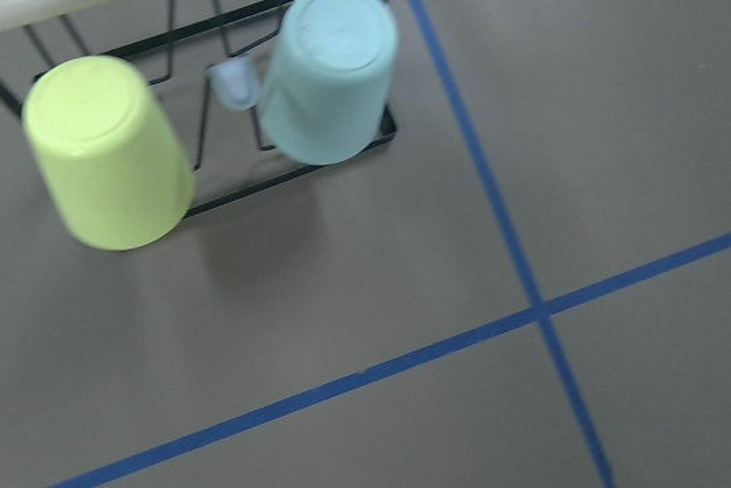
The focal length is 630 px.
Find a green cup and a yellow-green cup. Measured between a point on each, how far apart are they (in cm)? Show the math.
Green cup: at (332, 70), depth ≈ 30.8 cm
Yellow-green cup: at (107, 152), depth ≈ 29.4 cm
Difference across the image ≈ 11.3 cm
Depth difference = 30.8 - 29.4 = 1.4 cm
Distance = √(difference across the image² + depth difference²) = √(11.3² + 1.4²) = 11.4 cm
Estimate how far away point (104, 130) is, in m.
0.293
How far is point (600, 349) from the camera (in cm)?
46.0
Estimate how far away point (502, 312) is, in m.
0.461
